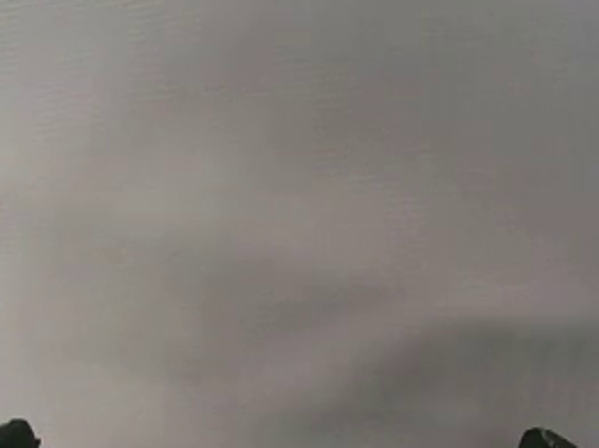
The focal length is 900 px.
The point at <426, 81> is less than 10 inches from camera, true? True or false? True
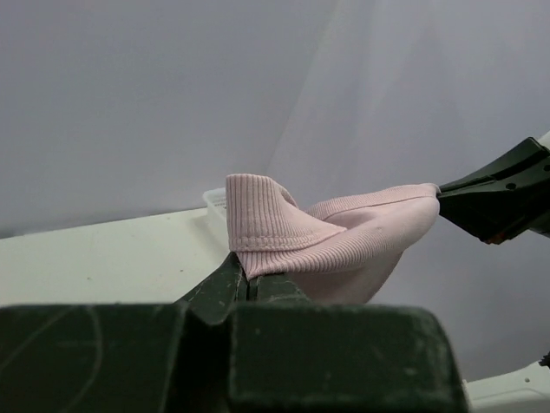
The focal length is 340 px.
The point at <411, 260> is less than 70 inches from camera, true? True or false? True
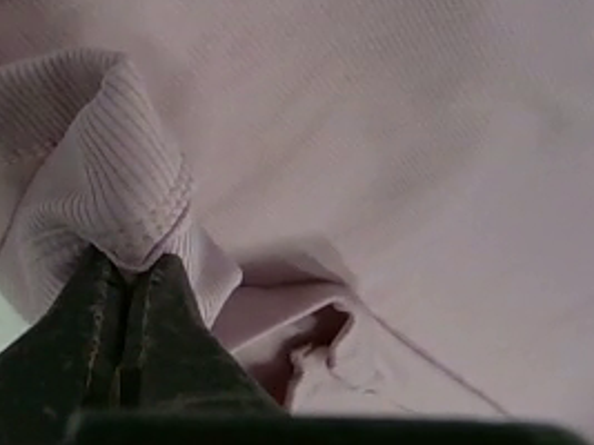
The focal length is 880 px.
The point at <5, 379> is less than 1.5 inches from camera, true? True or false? False
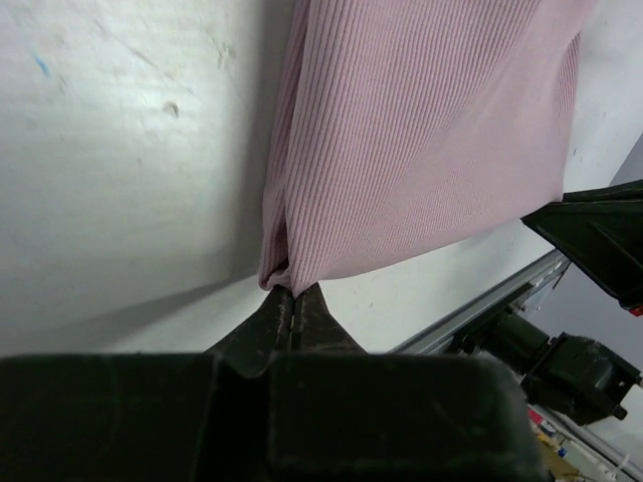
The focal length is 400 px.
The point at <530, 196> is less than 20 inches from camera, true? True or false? True
